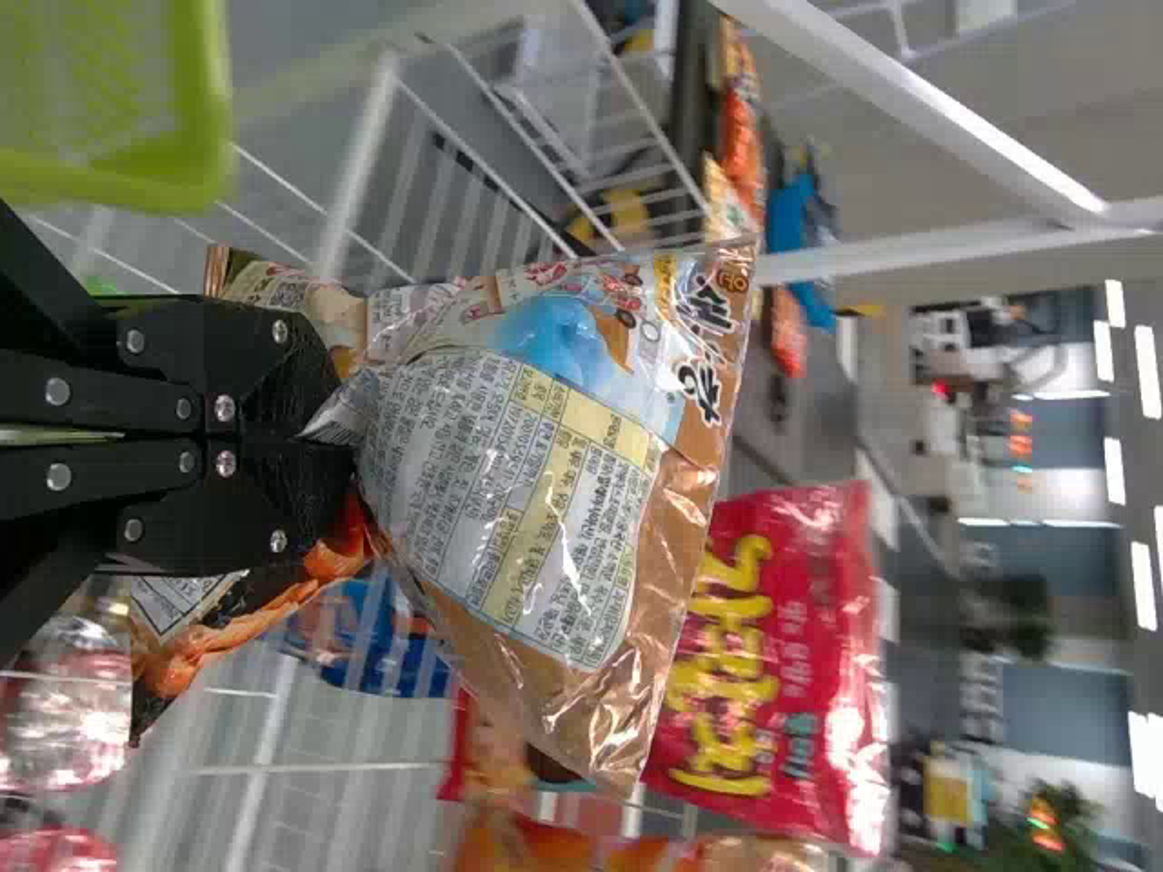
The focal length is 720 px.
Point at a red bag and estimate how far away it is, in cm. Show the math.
Position in the image: (769, 740)
Edge pixels: (758, 825), (841, 483)
Span in the image = √((841 − 758)² + (825 − 483)²) = 352 px
Actual span ≈ 16.7 cm
Depth = focal length × actual span ÷ span in the image = 720 × 16.7 ÷ 352 = 34.2 cm
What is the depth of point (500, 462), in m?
0.14
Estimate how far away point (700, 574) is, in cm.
34.1
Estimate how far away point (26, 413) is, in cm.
9.4
